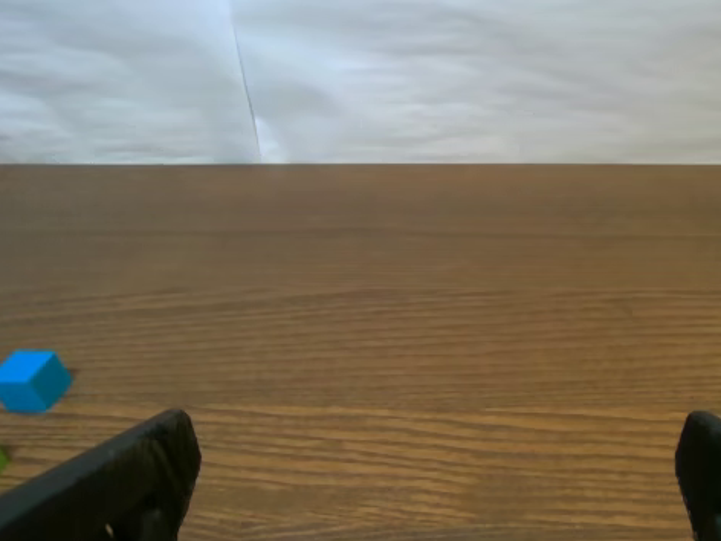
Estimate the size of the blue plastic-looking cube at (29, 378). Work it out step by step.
Real size ≈ 4.0 cm
Edge pixels: (9, 356), (52, 404)
Size in pixels = √((52 − 9)² + (404 − 356)²) = 64 px
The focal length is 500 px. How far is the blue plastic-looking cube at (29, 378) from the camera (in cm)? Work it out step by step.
Depth = focal length × real size ÷ size in pixels = 500 × 4.0 ÷ 64 = 31.2 cm
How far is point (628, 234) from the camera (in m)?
0.472
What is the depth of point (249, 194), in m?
0.547
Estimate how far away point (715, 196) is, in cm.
53.4
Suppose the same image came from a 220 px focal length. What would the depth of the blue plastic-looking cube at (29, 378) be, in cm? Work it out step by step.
Depth = focal length × real size ÷ size in pixels = 220 × 4.0 ÷ 64 = 13.8 cm
